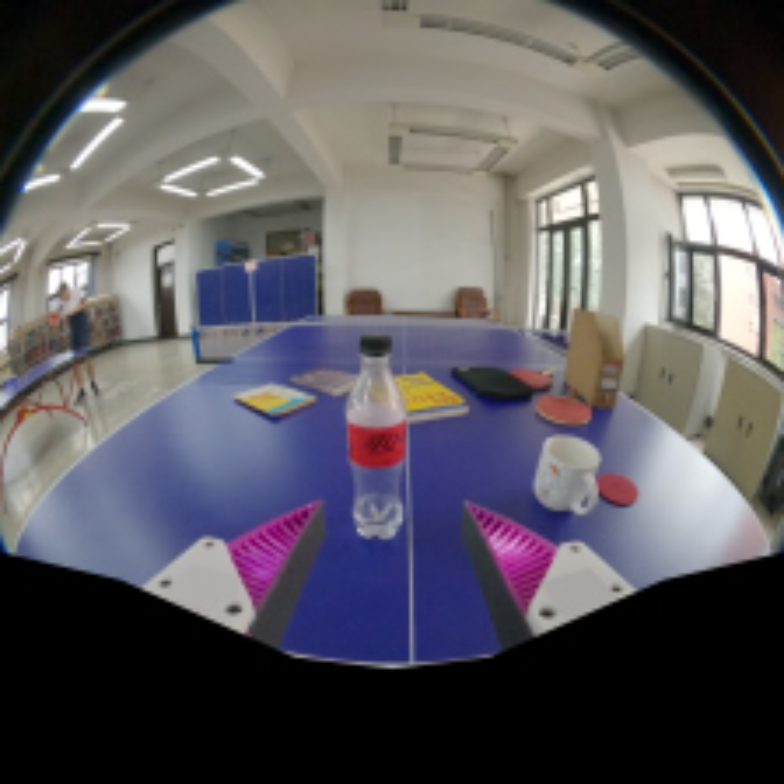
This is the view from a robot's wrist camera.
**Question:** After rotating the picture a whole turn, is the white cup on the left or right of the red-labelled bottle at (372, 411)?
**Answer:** right

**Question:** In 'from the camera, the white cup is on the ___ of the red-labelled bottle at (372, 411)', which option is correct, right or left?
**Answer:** right

